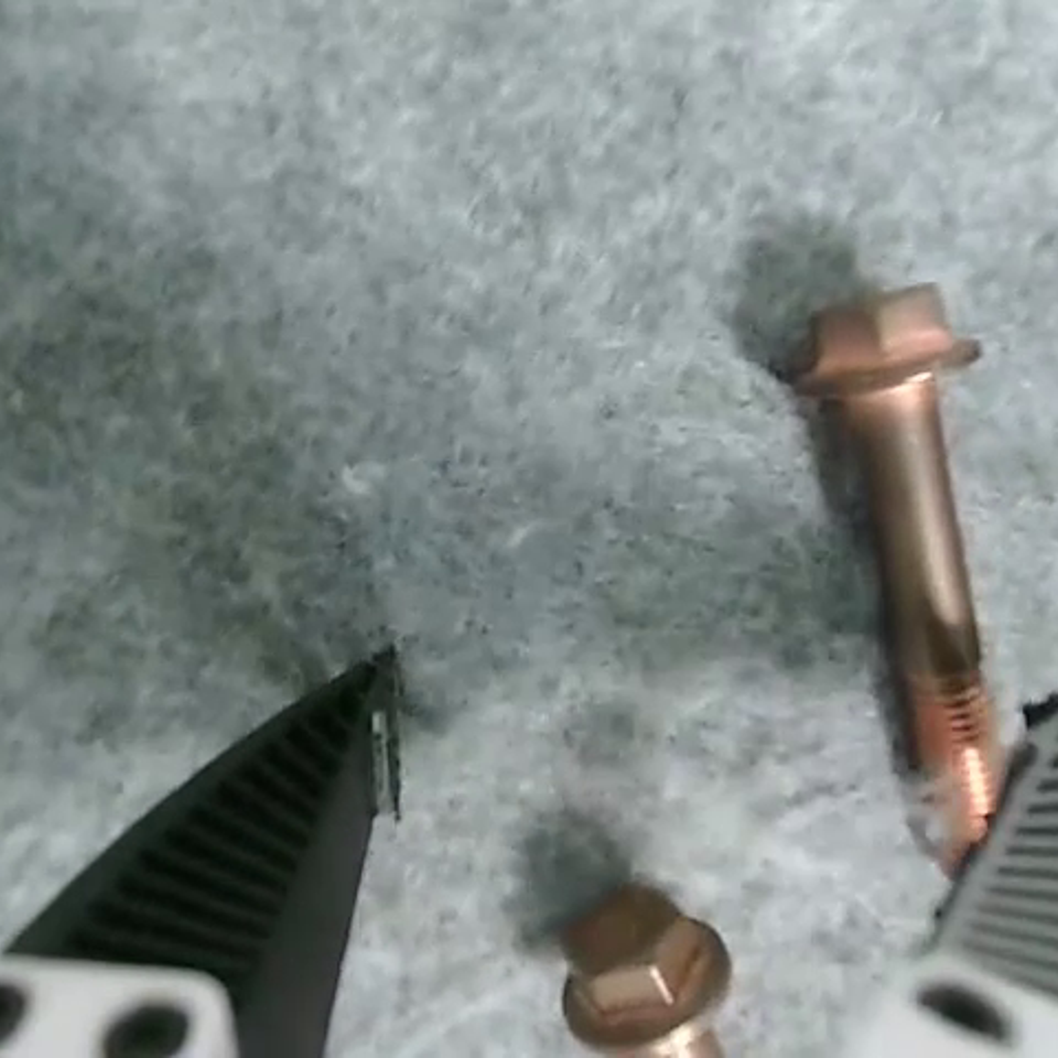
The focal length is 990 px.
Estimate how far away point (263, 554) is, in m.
0.107
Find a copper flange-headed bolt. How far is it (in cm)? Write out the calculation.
Pixel: (651, 968)
Opposite edges: (569, 970), (730, 970)
Span in pixels = 730 − 569 = 161 px
Actual span ≈ 1.7 cm
Depth = focal length × actual span ÷ span in pixels = 990 × 1.7 ÷ 161 = 10.5 cm
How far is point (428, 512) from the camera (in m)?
0.109
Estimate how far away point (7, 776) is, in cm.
10.6
